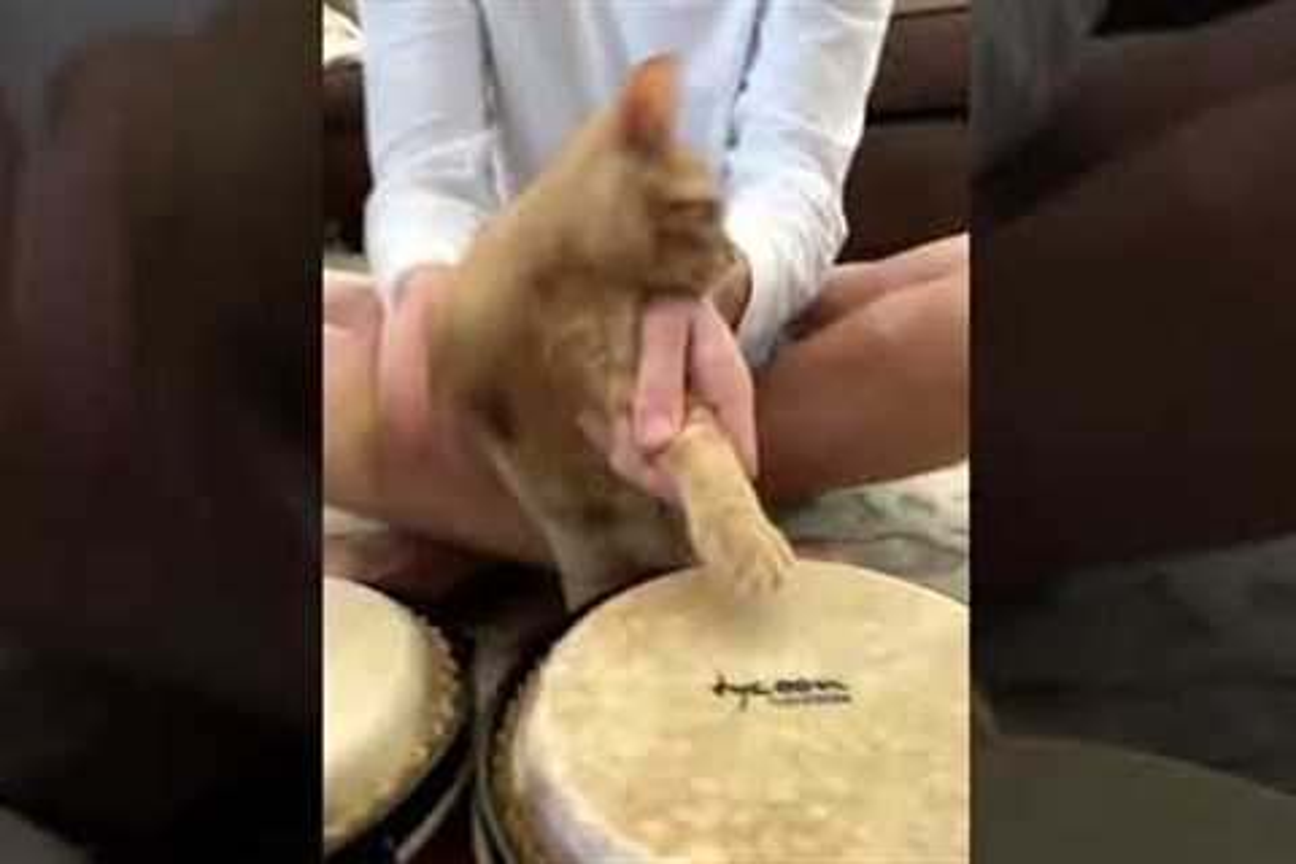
What's the z-distance of the orange tabby kitten at (587, 349) from the camera in meters? Digits only. 1.61
